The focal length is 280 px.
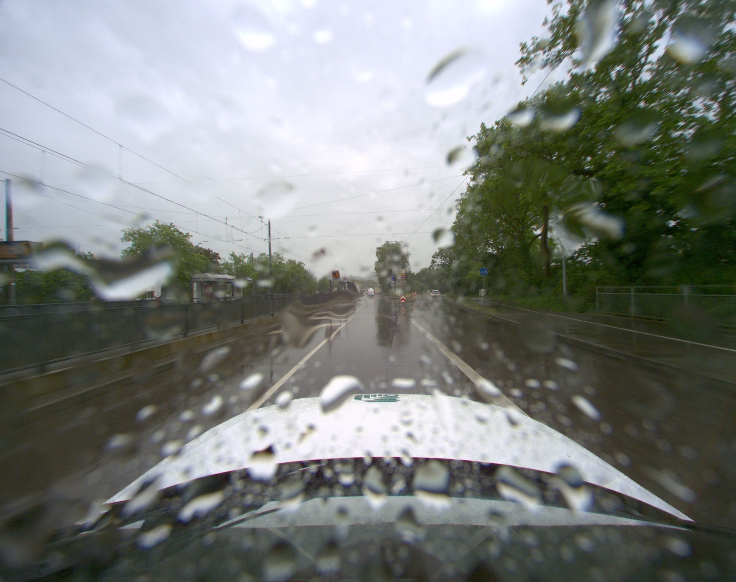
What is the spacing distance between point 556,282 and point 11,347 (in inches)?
933

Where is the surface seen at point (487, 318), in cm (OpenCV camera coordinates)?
(639, 161, 1546)

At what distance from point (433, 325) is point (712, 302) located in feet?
68.3

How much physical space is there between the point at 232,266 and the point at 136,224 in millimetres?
21429

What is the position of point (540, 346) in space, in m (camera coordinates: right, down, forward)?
(4.57, 1.53, 7.53)

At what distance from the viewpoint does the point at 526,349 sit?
6963 millimetres

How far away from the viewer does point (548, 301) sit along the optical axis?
17.7 metres

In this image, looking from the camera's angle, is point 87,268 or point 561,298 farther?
point 87,268

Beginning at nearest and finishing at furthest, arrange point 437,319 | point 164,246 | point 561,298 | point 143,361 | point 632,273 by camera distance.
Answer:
point 143,361
point 632,273
point 561,298
point 437,319
point 164,246

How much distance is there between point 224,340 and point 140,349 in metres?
2.34

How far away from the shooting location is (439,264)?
61203 millimetres

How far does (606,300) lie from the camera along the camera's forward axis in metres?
12.8

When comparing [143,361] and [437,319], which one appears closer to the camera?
[143,361]

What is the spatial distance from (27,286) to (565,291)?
1744 inches

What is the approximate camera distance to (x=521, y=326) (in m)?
11.3

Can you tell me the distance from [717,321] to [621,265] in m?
4.41

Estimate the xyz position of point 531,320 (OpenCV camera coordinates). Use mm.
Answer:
(6922, 1319, 12009)

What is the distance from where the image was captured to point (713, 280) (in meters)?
9.51

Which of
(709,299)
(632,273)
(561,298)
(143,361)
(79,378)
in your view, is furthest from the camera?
(561,298)

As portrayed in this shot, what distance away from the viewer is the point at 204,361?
6.26 m

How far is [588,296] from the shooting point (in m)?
14.7

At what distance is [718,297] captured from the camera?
827 cm

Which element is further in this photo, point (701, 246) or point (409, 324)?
point (409, 324)
